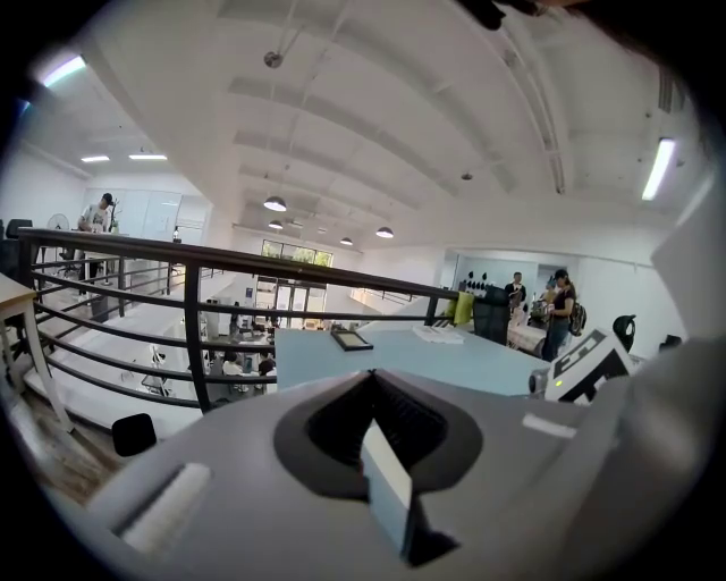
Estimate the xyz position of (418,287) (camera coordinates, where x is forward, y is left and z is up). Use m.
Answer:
(1.068, -0.332, -0.008)

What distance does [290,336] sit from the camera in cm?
54.4

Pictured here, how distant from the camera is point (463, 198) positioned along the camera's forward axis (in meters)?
3.759

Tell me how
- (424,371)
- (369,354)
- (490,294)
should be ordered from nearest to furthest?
(424,371)
(369,354)
(490,294)

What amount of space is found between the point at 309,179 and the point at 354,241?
10.341 ft

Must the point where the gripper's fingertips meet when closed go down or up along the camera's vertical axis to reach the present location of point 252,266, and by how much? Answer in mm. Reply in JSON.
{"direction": "up", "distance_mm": 131}

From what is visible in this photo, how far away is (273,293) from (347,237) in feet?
11.812

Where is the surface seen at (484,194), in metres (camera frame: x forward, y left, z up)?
(3.322, -2.859, 2.219)

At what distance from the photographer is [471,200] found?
3.626 m

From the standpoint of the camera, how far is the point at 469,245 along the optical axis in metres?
3.607

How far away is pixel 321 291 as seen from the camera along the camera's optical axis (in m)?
6.818

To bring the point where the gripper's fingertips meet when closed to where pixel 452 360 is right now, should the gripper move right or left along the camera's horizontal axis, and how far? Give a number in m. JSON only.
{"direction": "right", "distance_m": 0.322}

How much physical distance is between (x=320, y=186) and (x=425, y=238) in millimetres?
3388

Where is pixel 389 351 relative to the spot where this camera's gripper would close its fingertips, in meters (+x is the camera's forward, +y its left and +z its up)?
(0.484, -0.077, -0.184)

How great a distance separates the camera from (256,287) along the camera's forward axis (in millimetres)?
5498

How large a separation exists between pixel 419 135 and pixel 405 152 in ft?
1.694

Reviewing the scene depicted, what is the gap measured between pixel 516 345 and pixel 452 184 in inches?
143.71

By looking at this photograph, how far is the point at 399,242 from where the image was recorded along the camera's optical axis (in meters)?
5.402

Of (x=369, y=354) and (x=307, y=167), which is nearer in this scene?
(x=369, y=354)

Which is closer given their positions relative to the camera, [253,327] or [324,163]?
[324,163]

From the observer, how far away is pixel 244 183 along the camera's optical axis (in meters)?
3.925

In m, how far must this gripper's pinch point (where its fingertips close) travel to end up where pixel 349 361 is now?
0.399

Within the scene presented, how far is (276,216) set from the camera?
206.22 inches

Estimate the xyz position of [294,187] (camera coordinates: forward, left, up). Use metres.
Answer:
(4.292, 2.079, 2.848)

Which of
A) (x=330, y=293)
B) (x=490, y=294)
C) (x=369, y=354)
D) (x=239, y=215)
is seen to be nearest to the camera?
(x=369, y=354)

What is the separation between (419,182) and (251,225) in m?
5.357

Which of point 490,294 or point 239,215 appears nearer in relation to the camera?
point 490,294
